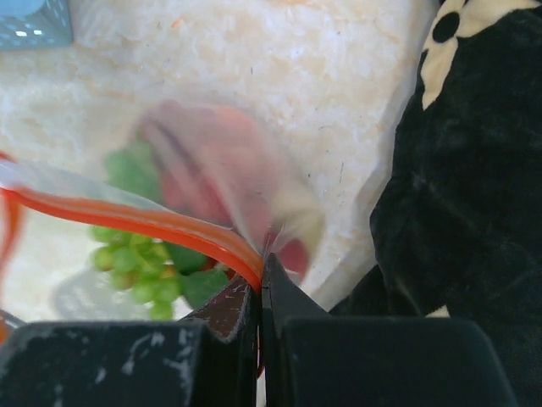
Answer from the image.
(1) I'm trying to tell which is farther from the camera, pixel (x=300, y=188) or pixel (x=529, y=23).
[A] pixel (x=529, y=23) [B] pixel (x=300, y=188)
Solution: [B]
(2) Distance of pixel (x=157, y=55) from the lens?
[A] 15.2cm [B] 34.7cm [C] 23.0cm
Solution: [B]
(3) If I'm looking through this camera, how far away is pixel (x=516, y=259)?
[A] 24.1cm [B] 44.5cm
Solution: [A]
